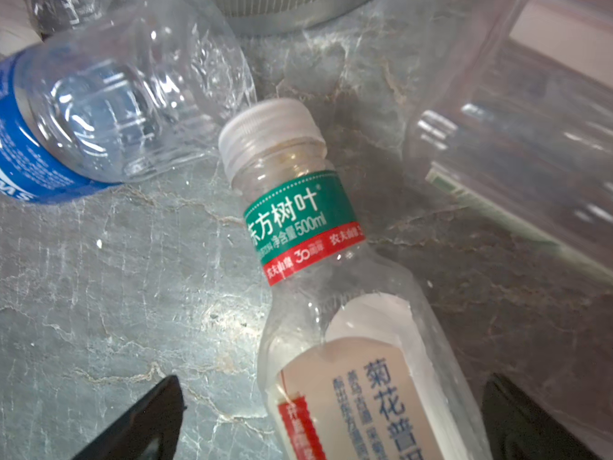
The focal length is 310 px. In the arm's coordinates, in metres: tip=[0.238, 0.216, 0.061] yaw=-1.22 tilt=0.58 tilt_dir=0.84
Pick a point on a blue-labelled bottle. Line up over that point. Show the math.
Blue-labelled bottle: at (112, 103)
Going straight down, the gripper lands at: (324, 394)
Error right in the image: about -0.083 m
Error up in the image: about 0.093 m
Image right, in the arm's axes = (cos(yaw), sin(yaw)) = (cos(-1.22), sin(-1.22)) = (0.344, -0.939)
Image up, in the arm's axes = (-sin(yaw), cos(yaw)) = (0.939, 0.344)
Move = error right * image right + error up * image up = -0.083 * (0.344, -0.939) + 0.093 * (0.939, 0.344) = (0.059, 0.110) m
Target = tip + move = (0.238, 0.216) + (0.059, 0.110) = (0.297, 0.326) m
Distance to move = sqrt(0.059^2 + 0.110^2) = 0.125 m
Already lined up (within 0.02 m)? 0.125 >= 0.02, so no
